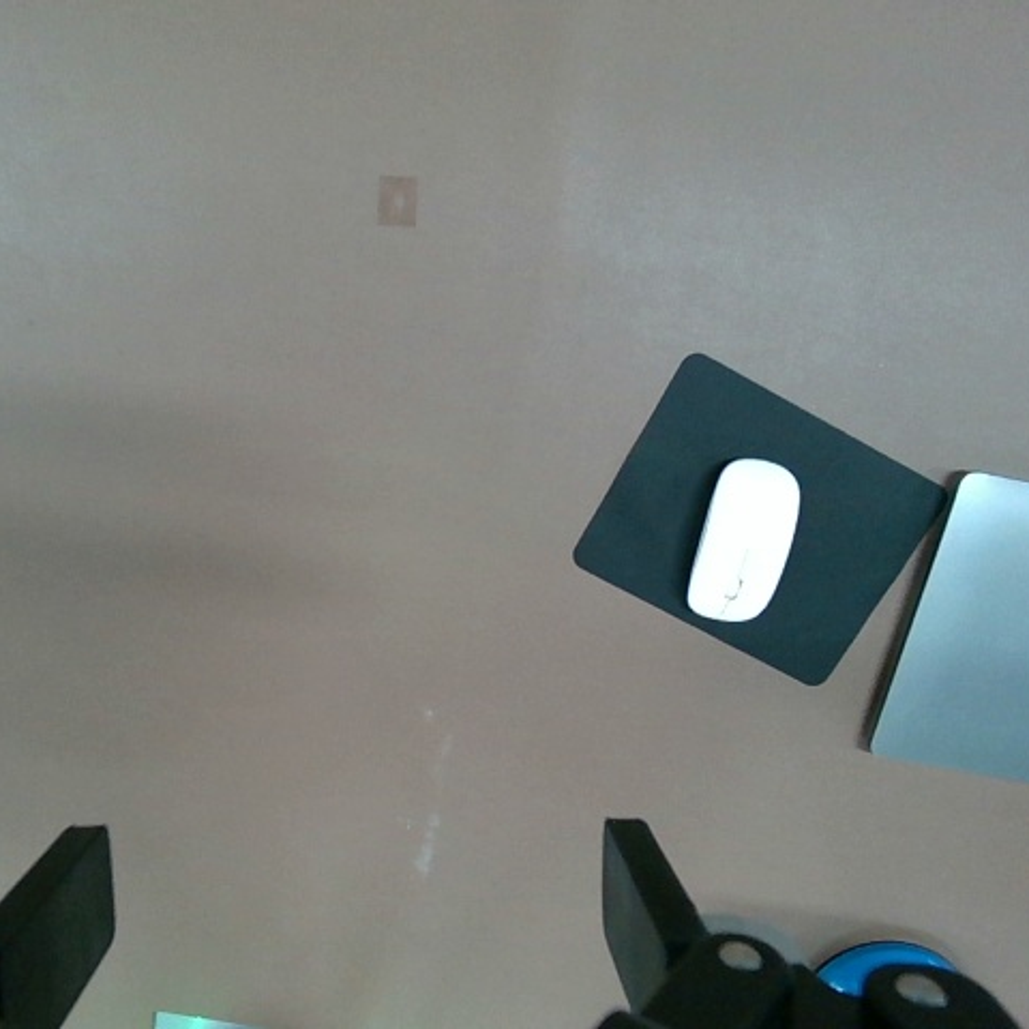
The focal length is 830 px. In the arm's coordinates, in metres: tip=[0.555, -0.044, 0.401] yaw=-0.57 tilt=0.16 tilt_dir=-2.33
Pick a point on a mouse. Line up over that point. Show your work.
Mouse: at (753, 513)
Going straight down, the gripper lands at: (417, 468)
Offset right in the image ≈ 0.219 m
Offset up in the image ≈ -0.027 m
Image right, in the arm's axes = (cos(yaw), sin(yaw)) = (cos(-0.57), sin(-0.57)) = (0.842, -0.540)
Image up, in the arm's axes = (-sin(yaw), cos(yaw)) = (0.540, 0.842)
Move = offset right × image right + offset up × image up = 0.219 × (0.842, -0.540) + (-0.027) × (0.540, 0.842) = (0.170, -0.141) m
Goal = tip + move = (0.555, -0.044) + (0.170, -0.141) = (0.725, -0.185) m
Distance to move = √(0.170² + (-0.141)²) = 0.221 m
Lined up before the move (within 0.02 m)? 0.221 ≥ 0.02, so no
